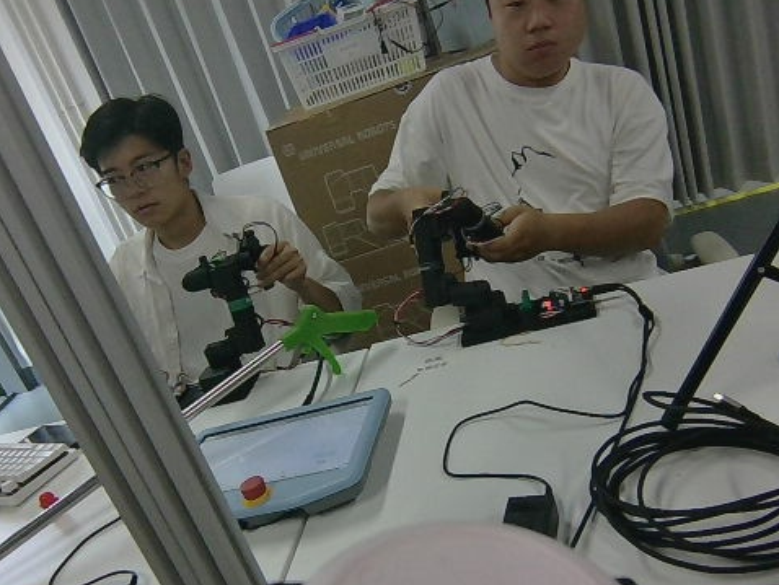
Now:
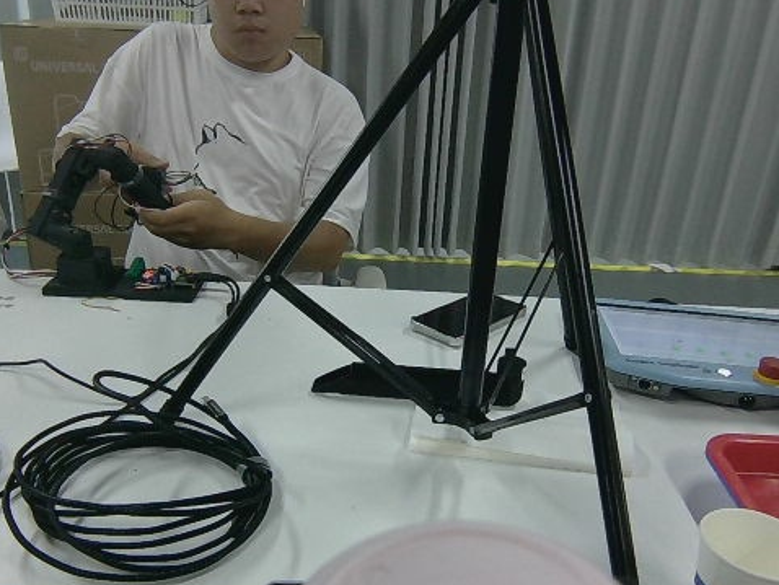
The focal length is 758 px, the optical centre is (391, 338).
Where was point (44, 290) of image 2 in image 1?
[463, 343]
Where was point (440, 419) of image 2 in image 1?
out of view
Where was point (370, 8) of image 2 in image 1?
out of view
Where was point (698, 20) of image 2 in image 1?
out of view
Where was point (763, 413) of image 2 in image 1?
out of view
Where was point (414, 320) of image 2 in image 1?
out of view
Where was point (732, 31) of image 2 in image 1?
out of view
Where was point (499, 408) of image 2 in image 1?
out of view
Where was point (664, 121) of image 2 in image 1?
out of view
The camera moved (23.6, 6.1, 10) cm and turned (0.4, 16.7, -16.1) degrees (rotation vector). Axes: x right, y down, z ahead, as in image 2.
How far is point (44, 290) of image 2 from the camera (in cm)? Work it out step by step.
Match in image 1: (463, 343)
Lens distortion: small
With the camera's turn undone = (463, 343) rotated by (-0.4, -16.7, 16.1) degrees = (238, 337)
Parallax in x = 238 − 44 = 194 px
Pixels from centre = 238 − 391 = -153 px
Depth = (focal length × move right − pixels from centre × move ahead) / parallax = (758 × 23.6 − (-153) × 10) / 194 = (17888.8 − (-1530)) / 194 = 19418.8 / 194 = 100.1 cm
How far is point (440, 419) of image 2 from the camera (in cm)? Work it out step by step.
Match in image 1: out of view, so can't triangulate
Depth by eye ≈ 69.9 cm
